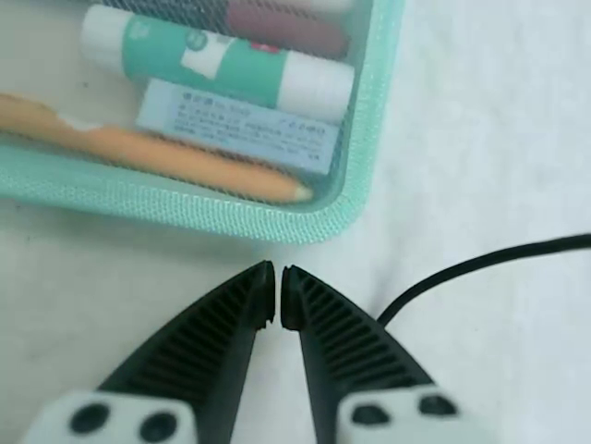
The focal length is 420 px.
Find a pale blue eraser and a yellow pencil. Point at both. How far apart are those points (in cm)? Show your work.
Pale blue eraser: at (240, 124), depth: about 16.5 cm
Yellow pencil: at (158, 157), depth: about 15.9 cm
Offset in the image plane: about 3.3 cm
Depth offset = 16.5 - 15.9 = 0.6 cm
Distance = sqrt(offset in the image plane^2 + depth offset^2) = sqrt(3.3^2 + 0.6^2) = 3.4 cm
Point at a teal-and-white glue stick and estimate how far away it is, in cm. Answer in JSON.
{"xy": [212, 59], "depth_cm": 16.1}
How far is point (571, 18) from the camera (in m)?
0.22
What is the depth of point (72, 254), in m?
0.16
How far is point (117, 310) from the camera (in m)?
0.16
